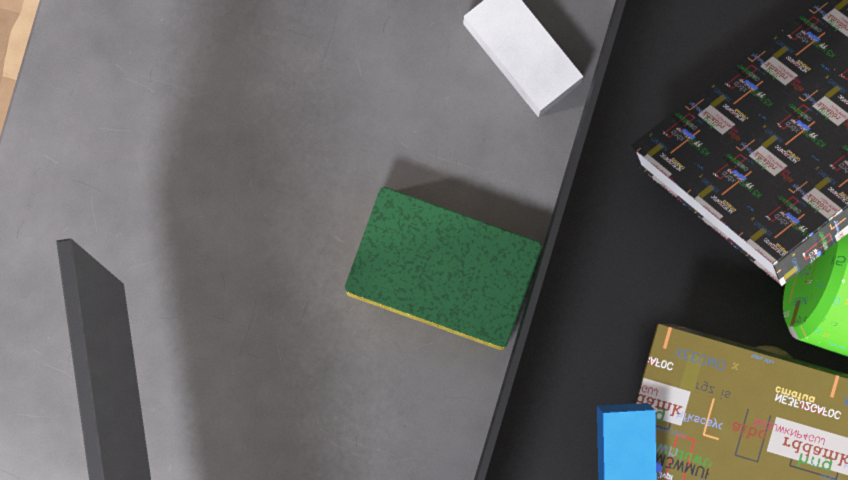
[request] distance from camera to the sponge located at x=442, y=268 in metres?
[reply] 2.17
[request] Depth reading at the point at x=709, y=408 in metres?
[reply] 2.10
[request] What is the distance between the camera and the block located at x=523, y=52 in metres?
[reply] 2.19
